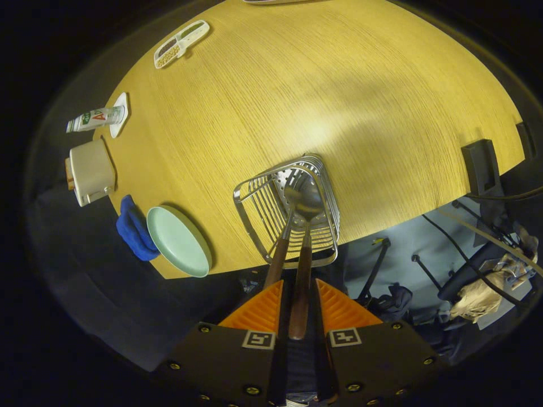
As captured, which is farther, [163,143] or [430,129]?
[163,143]

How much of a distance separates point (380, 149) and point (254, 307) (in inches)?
7.73

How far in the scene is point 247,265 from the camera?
12.58 inches

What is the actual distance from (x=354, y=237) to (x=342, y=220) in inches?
1.29

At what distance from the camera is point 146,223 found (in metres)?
0.422

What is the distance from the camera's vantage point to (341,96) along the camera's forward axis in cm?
15.4

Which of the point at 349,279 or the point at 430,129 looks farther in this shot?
the point at 349,279

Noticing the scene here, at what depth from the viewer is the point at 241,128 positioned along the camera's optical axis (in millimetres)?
218

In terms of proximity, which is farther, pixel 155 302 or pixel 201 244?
pixel 155 302

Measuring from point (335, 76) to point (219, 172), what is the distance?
0.679 feet

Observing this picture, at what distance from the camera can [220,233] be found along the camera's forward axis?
1.019 feet

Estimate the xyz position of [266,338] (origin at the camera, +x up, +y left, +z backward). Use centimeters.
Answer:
(-6.6, 0.5, -6.0)

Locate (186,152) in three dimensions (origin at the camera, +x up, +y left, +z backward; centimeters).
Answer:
(9.6, 14.2, -27.2)

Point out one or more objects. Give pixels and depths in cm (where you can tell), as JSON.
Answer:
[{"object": "black clamp", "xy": [479, 167]}, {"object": "wire cutlery holder", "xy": [254, 217]}, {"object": "spoon", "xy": [307, 210], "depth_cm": 21.9}, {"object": "blue cloth", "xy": [133, 229]}, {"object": "compartment tray", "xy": [181, 42]}, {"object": "wooden table", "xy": [328, 102], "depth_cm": 16.3}]

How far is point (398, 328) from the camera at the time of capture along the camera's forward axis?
5.0 centimetres

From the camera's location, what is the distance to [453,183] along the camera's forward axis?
5.22 inches

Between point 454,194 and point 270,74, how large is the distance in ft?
0.903

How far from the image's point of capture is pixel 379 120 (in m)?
0.149
